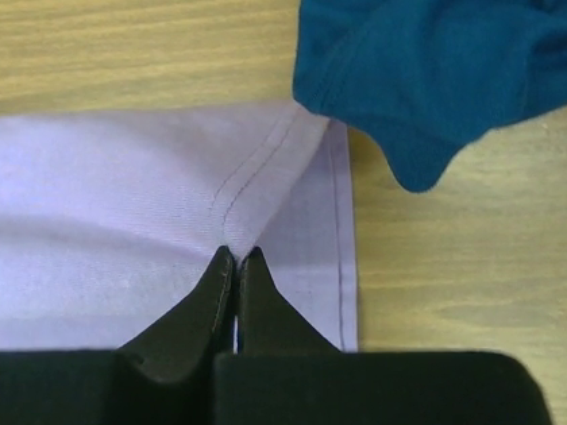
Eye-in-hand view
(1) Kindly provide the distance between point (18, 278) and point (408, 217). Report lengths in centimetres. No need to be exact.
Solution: approx. 19 cm
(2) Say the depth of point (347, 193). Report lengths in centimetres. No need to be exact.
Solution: approx. 24 cm
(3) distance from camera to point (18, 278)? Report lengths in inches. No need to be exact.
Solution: approx. 10 in
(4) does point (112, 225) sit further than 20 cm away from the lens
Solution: yes
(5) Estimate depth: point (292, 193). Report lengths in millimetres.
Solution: approx. 241 mm
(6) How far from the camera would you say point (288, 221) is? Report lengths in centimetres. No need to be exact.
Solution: approx. 24 cm
